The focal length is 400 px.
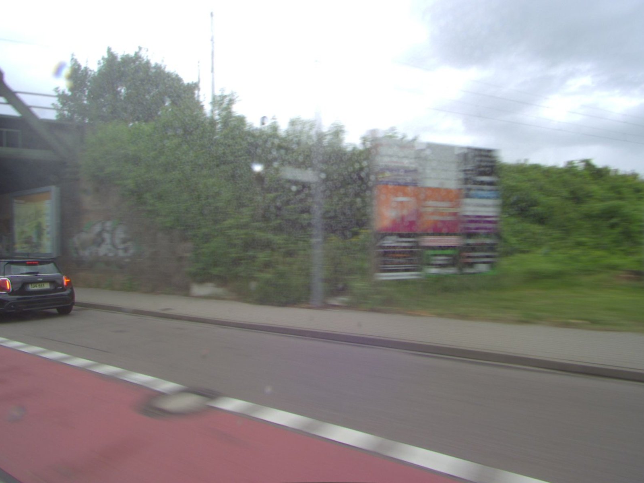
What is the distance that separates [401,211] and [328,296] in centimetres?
274

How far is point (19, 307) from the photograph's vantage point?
8.41 meters

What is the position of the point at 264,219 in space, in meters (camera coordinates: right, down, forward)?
(-2.02, -0.73, 13.90)

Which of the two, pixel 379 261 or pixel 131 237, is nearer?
pixel 379 261

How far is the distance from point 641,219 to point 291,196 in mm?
17898

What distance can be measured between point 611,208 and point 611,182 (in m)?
6.55

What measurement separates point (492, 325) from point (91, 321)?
27.8 feet

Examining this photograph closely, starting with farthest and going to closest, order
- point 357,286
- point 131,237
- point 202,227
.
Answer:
point 131,237, point 202,227, point 357,286

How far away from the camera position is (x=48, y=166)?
65.5 feet

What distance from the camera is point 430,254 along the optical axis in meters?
10.2

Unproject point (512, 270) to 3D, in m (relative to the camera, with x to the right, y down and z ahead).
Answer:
(6.20, 0.91, 12.73)

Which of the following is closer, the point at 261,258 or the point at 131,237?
the point at 261,258

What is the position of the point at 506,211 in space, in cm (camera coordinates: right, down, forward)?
(911, -139, 1938)

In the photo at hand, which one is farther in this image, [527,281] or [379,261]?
[527,281]

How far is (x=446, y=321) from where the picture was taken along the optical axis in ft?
25.1

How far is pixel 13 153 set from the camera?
1631 centimetres

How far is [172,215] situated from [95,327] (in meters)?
5.24

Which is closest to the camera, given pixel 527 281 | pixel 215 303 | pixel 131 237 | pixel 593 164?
pixel 215 303

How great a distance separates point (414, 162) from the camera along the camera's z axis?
32.8ft

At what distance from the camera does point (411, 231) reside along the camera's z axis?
32.7 feet

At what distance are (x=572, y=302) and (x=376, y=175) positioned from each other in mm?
5206

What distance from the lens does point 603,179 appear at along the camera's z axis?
2673 centimetres

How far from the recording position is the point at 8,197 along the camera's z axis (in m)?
19.3
